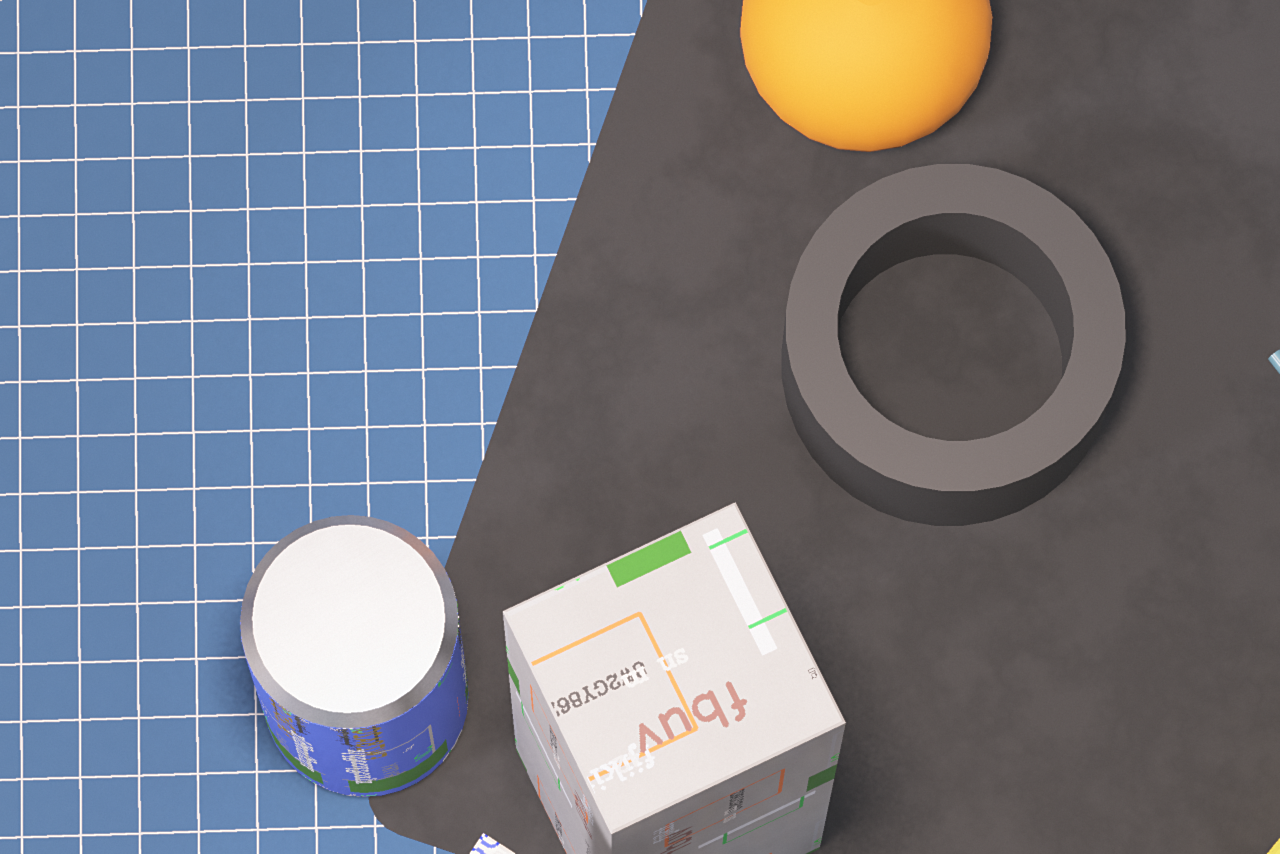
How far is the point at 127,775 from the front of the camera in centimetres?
175.3

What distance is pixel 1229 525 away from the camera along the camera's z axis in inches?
69.86

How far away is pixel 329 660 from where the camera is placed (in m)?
1.638

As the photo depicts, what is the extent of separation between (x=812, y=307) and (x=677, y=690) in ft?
0.757

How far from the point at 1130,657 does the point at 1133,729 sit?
0.024m

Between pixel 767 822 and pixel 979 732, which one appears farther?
pixel 979 732

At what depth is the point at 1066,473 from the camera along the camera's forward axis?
176.8cm

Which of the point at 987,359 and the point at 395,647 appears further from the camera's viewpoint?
the point at 987,359

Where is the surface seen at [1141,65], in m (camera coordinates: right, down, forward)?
(0.167, -0.121, 1.813)

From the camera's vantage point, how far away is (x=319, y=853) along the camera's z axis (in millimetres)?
1747

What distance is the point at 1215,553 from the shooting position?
1.772m

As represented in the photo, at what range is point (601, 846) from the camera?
159.2 cm

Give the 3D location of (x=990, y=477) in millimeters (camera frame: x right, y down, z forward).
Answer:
(111, 16, 1729)

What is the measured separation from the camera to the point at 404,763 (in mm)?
1709

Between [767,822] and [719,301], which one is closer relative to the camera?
[767,822]

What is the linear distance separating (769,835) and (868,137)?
23.8 cm

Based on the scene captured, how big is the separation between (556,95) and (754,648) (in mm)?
319
